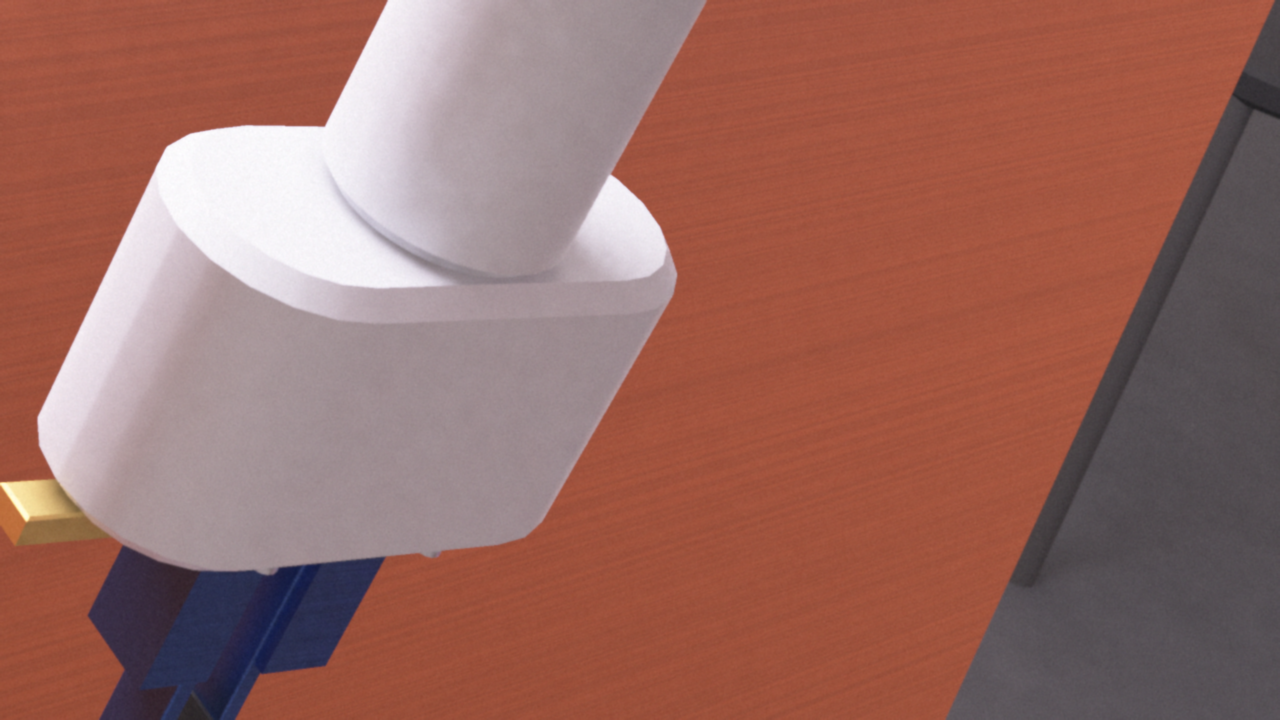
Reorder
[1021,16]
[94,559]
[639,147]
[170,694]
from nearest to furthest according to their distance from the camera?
[170,694] → [94,559] → [639,147] → [1021,16]

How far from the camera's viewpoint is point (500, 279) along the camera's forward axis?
0.517m

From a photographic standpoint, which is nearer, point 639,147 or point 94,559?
point 94,559

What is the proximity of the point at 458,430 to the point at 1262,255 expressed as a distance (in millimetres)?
2986

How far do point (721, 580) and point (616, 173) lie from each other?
0.187 metres

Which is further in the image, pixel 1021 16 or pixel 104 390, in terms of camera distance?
pixel 1021 16

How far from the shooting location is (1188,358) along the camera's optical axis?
10.366 feet

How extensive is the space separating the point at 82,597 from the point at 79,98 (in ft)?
0.436

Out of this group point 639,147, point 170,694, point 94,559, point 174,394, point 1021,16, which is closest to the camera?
point 174,394

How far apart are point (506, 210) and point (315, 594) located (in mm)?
91

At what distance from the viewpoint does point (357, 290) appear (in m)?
0.497

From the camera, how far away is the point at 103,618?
0.559m

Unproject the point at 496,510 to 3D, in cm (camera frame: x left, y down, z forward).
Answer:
(2.3, 2.4, 55.1)

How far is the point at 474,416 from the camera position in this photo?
1.736 feet

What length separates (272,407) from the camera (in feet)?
1.646

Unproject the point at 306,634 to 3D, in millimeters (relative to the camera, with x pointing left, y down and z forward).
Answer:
(55, 45, 570)

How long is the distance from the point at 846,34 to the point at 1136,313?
1.760 metres

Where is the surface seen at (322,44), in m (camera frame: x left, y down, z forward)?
(0.063, -0.063, 0.684)

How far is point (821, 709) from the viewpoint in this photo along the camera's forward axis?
1042mm

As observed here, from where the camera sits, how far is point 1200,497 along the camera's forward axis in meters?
2.916

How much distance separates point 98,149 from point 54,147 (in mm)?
12

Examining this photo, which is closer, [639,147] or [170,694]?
[170,694]

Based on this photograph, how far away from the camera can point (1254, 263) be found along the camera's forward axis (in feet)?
11.206
